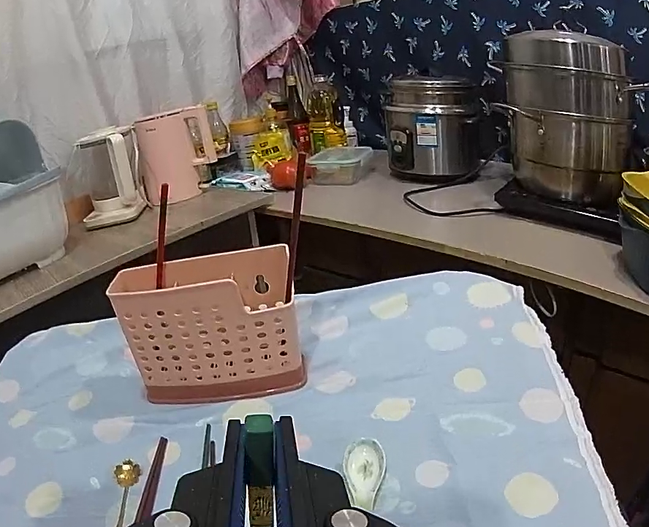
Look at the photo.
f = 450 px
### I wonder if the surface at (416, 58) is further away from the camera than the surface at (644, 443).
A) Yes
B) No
A) Yes

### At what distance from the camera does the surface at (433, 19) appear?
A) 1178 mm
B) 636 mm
A) 1178 mm

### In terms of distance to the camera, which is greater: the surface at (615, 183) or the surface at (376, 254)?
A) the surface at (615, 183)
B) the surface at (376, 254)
B) the surface at (376, 254)

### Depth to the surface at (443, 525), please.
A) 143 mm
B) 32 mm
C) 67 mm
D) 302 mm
D) 302 mm

